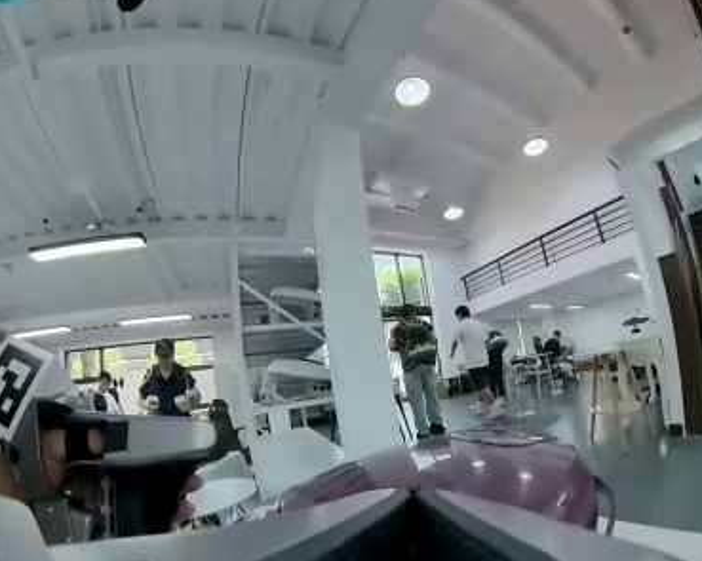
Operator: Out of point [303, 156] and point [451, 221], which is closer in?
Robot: point [303, 156]
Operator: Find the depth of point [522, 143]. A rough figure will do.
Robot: 6.5 m
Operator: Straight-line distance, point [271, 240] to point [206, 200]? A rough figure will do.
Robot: 0.8 m
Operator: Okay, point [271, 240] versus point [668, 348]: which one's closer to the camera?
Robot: point [668, 348]
